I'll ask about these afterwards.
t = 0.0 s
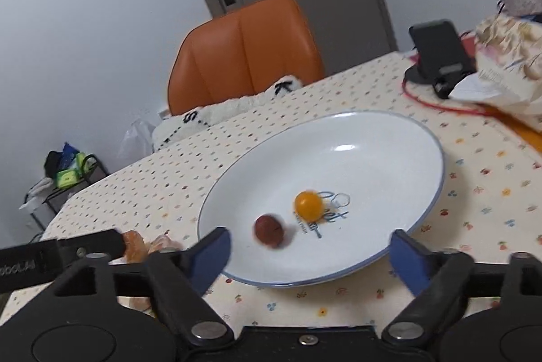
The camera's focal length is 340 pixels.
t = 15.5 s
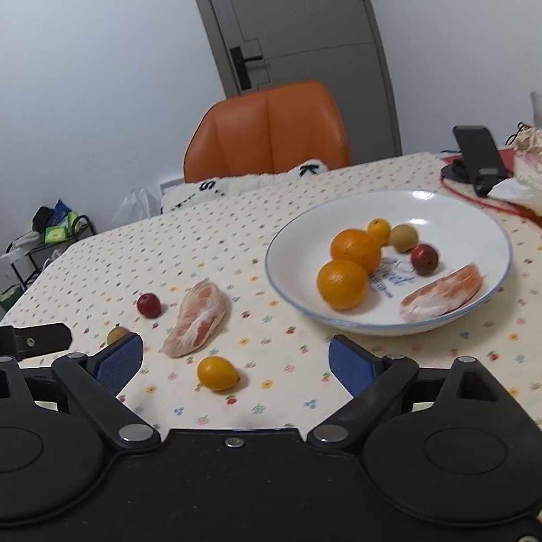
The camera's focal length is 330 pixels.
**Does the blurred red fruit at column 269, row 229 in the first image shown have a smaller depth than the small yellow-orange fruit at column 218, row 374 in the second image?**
nope

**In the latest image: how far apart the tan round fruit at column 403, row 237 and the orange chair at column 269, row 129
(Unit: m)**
0.664

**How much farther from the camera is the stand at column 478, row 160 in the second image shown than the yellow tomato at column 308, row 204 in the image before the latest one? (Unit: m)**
0.069

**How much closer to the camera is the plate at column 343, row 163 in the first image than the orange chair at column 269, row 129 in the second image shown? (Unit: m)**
0.522

